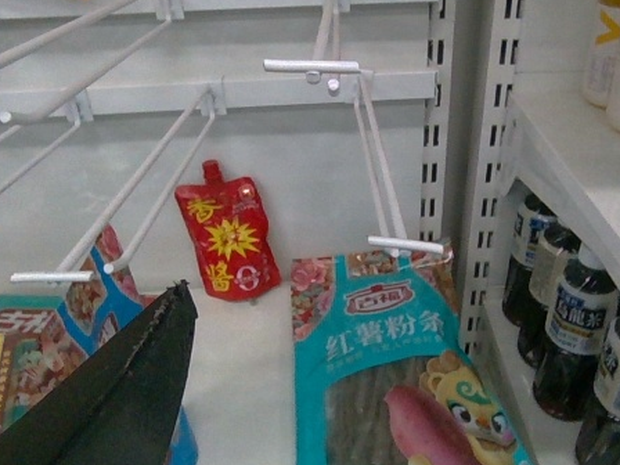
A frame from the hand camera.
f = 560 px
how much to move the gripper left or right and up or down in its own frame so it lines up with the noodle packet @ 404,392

2.2 cm right, then 33.6 cm down

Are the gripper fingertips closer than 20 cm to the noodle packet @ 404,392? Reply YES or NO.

NO

